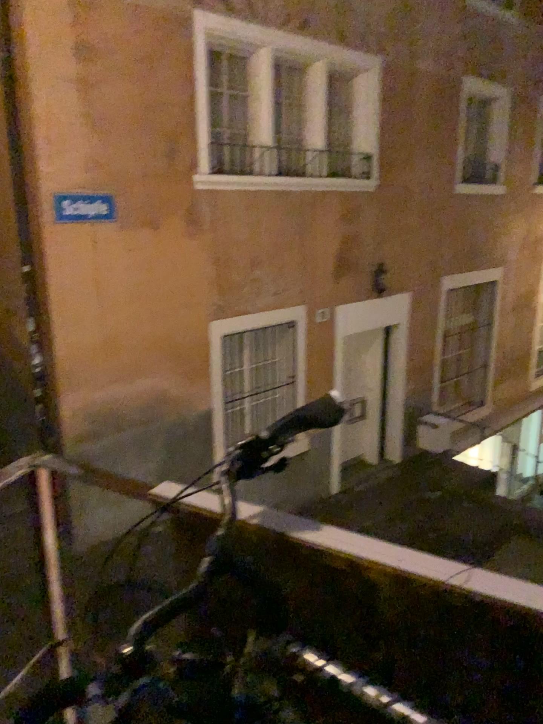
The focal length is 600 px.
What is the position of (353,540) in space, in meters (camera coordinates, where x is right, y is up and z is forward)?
(0.12, -0.27, 0.88)

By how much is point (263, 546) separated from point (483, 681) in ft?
1.21

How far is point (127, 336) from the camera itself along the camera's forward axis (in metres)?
4.99

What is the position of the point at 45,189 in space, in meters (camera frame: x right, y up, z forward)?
(-1.67, 1.22, 4.43)

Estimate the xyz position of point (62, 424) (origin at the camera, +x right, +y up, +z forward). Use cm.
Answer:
(-170, -57, 487)

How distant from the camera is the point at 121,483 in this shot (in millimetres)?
1076

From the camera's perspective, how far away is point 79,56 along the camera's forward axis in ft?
14.4

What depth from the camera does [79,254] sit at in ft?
15.3

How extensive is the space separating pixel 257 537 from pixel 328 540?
0.12 metres

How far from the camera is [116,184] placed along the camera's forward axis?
187 inches

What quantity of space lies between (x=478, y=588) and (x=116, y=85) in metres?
4.75

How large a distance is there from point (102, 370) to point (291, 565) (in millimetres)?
4184

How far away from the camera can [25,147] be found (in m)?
4.34

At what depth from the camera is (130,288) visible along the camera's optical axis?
4.97 metres

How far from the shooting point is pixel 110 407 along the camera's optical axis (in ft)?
16.4

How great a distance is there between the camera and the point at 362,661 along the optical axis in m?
0.98

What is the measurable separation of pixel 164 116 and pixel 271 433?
15.3 feet
